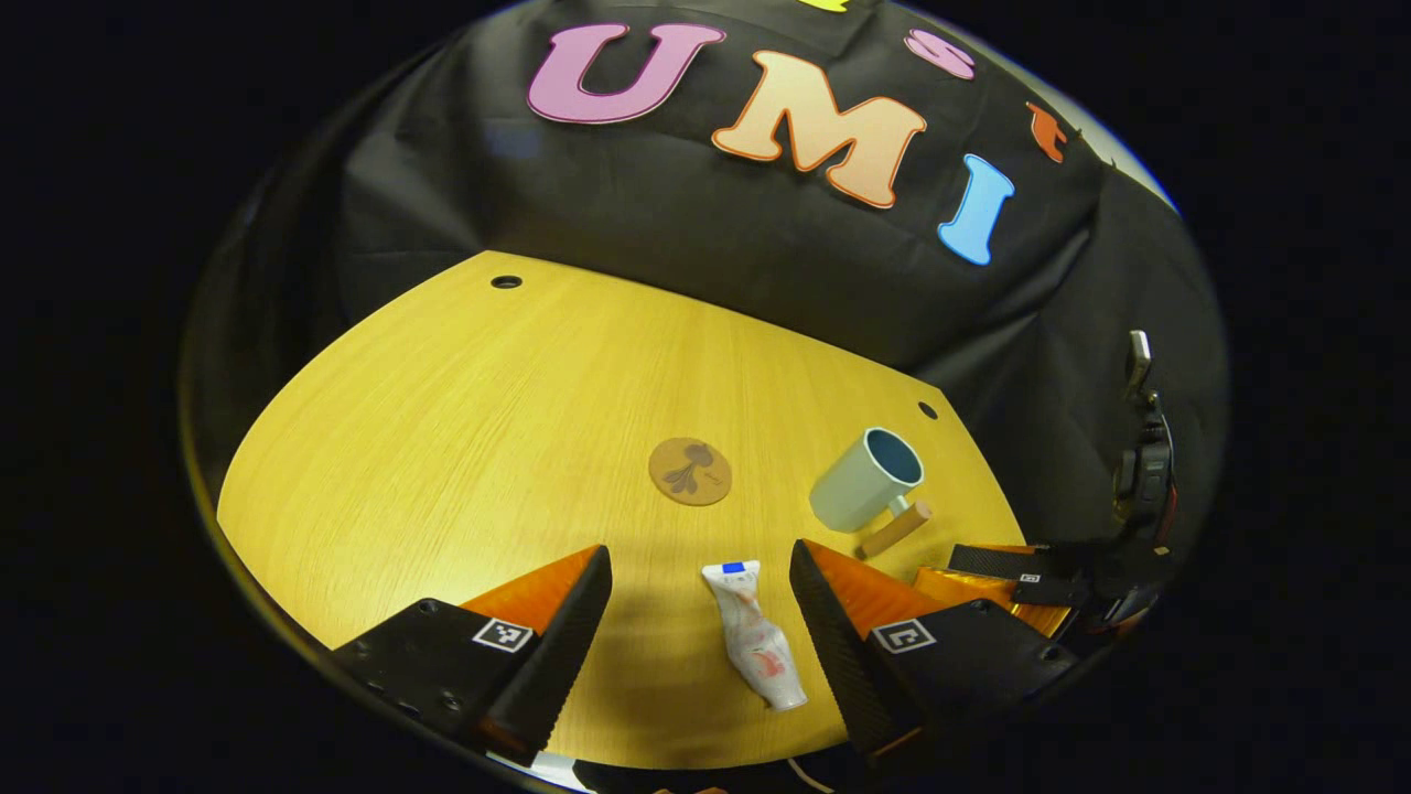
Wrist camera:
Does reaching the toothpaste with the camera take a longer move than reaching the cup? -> no
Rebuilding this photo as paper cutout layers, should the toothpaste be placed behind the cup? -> no
